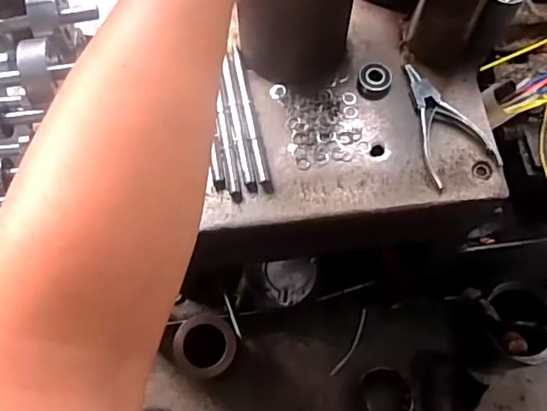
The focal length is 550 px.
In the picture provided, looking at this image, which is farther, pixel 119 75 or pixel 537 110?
pixel 537 110

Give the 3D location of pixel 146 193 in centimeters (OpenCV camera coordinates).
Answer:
(-5.7, -0.6, 24.6)

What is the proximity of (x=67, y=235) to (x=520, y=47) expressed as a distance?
2.199ft

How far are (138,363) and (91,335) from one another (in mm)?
40

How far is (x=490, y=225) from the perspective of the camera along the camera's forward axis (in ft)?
2.278

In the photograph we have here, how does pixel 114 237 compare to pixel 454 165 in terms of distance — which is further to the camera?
pixel 454 165

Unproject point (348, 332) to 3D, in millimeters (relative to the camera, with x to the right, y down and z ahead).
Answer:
(123, 207, 895)

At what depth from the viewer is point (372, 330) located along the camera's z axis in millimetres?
902

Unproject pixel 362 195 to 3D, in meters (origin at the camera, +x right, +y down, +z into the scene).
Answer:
(0.085, -0.009, 0.525)

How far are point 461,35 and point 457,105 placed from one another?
71 millimetres

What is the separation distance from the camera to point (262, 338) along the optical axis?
91.0 centimetres

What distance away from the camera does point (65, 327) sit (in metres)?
0.215

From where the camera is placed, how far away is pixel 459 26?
550 mm

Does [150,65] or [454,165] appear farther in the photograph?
[454,165]

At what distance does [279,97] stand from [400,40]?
0.497 ft

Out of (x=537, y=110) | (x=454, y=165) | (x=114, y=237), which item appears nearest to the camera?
(x=114, y=237)

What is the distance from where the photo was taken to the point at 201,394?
2.888ft

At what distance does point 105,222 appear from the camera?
0.232 m

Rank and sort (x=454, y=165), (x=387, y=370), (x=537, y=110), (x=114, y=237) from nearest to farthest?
1. (x=114, y=237)
2. (x=454, y=165)
3. (x=537, y=110)
4. (x=387, y=370)

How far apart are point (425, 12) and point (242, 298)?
1.747ft

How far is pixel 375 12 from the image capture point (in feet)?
1.982

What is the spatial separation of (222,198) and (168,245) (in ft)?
0.872

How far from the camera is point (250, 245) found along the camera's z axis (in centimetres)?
89.3
